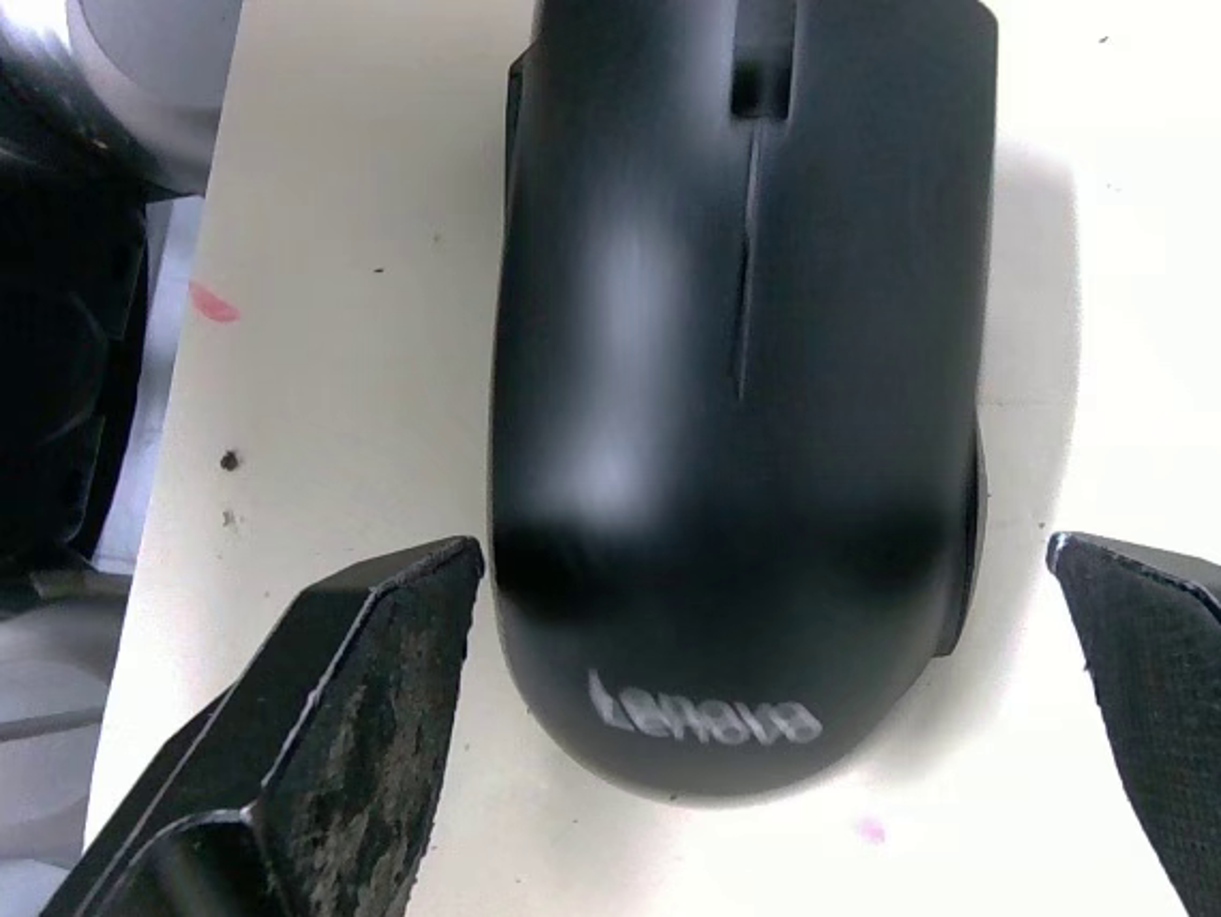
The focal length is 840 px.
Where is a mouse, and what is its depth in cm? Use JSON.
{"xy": [740, 470], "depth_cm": 9.2}
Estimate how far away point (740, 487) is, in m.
0.092
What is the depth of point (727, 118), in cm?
9.5
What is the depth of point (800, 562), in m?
0.092
